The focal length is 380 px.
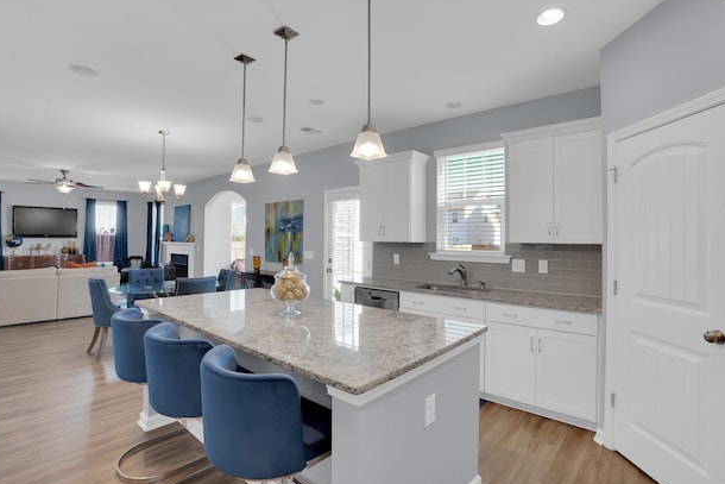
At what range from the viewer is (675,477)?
204cm

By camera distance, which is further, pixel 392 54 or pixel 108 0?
pixel 392 54

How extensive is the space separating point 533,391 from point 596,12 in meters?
2.64

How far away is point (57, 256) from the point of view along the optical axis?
1008cm

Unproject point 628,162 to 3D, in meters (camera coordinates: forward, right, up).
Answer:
(2.37, 1.69, 0.51)

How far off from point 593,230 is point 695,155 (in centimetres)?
103

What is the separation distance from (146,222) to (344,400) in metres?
12.5

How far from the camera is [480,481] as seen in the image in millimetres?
2106

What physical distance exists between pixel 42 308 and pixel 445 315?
6339mm

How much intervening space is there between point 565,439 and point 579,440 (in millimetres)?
92

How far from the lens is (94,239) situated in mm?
10835

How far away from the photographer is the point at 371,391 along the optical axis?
1312 mm

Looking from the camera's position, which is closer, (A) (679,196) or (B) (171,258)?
(A) (679,196)

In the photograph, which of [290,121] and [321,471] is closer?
[321,471]

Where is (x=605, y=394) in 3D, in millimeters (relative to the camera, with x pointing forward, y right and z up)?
(2559, 1658, -1036)

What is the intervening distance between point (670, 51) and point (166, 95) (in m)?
3.90

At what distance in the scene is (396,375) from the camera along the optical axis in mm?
1347

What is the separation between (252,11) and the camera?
7.35 feet

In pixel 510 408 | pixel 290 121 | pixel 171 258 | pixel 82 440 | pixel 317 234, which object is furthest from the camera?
pixel 171 258

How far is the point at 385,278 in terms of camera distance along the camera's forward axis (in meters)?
4.60

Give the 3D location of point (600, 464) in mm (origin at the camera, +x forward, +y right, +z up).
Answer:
(2340, 1483, -1382)

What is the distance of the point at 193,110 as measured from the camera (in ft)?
13.1

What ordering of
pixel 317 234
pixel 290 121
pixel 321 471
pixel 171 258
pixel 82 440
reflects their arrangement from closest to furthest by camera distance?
pixel 321 471, pixel 82 440, pixel 290 121, pixel 317 234, pixel 171 258
